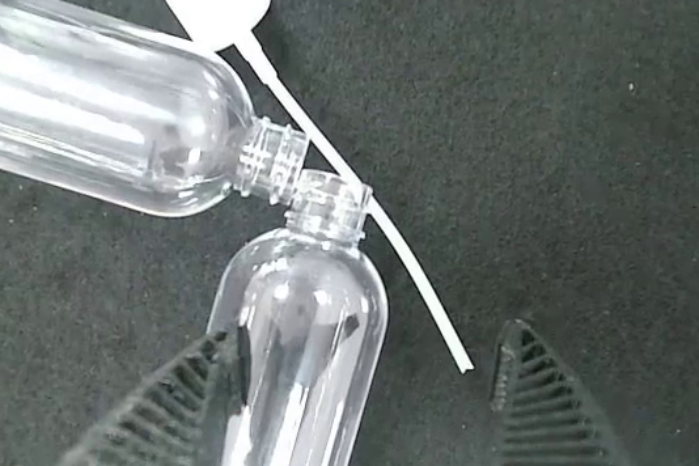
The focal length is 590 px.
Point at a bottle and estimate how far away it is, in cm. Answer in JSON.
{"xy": [20, 81], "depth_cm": 13.2}
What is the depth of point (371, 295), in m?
0.134
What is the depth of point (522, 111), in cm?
17.5
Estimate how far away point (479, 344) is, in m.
0.173
